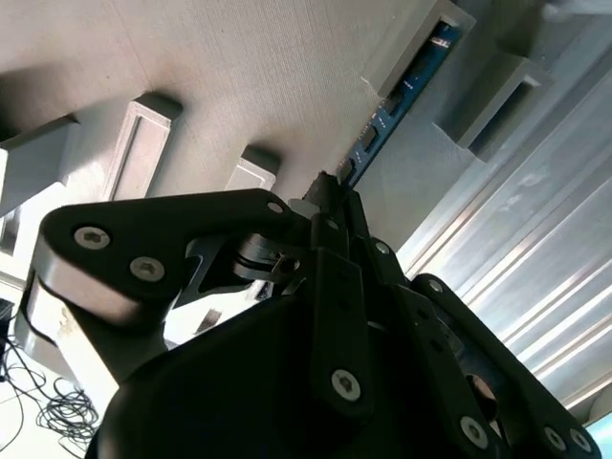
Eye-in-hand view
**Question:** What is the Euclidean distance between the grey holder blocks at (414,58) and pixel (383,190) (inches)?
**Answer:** 2.5 in.

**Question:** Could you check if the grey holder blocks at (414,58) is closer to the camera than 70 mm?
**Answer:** No.

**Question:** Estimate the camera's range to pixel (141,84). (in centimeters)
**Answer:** 15.5 cm.

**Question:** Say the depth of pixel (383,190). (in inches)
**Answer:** 7.0 in.

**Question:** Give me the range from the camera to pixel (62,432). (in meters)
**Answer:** 1.557 m.

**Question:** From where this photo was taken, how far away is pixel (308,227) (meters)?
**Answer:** 0.123 m.

